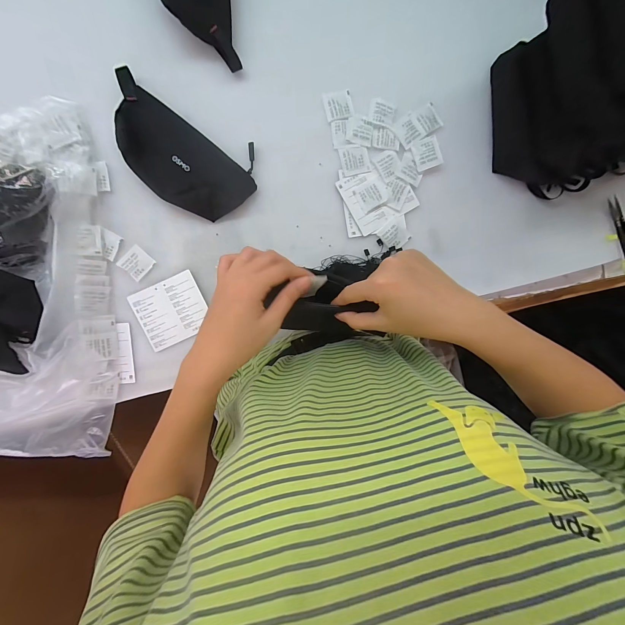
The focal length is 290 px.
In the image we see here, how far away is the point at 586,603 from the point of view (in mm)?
133

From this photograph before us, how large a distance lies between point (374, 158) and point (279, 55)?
19.4 cm

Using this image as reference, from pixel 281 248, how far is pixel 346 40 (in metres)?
0.306

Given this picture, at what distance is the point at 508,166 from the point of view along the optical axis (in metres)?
0.426

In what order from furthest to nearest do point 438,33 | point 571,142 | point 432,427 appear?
point 438,33
point 571,142
point 432,427

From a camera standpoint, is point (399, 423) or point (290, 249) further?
point (290, 249)

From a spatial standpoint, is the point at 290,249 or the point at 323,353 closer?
the point at 323,353

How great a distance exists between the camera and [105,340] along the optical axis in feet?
1.350

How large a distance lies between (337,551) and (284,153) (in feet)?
1.461

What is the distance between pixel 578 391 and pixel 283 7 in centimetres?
58.6

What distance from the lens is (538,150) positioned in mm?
401

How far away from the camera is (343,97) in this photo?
1.360 feet

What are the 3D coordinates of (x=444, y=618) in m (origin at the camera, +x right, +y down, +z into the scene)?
(0.061, 0.141, 0.133)

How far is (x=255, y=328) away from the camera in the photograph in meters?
0.256

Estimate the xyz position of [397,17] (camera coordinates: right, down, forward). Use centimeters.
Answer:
(12.0, -41.6, 40.8)

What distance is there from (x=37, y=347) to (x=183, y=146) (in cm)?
31.1

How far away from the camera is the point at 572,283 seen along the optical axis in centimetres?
47.2

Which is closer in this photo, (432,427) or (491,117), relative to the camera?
(432,427)

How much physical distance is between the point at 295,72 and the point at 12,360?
1.763ft

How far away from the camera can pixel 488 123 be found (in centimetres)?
42.7

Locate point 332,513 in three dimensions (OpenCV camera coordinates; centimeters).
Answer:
(1.2, 12.0, 17.3)

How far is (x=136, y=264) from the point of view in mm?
411

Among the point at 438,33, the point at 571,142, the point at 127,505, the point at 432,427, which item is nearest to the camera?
the point at 432,427
